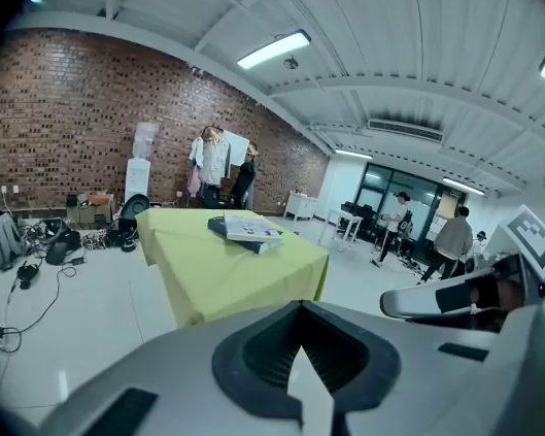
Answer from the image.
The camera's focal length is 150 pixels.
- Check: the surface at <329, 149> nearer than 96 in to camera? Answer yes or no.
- No.
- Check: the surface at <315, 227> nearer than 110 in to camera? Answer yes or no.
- No.
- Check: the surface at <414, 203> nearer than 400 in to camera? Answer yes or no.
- Yes.
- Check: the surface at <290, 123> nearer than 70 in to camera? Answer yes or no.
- No.
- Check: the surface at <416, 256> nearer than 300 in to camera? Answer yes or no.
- Yes.
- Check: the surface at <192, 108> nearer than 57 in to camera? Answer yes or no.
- No.
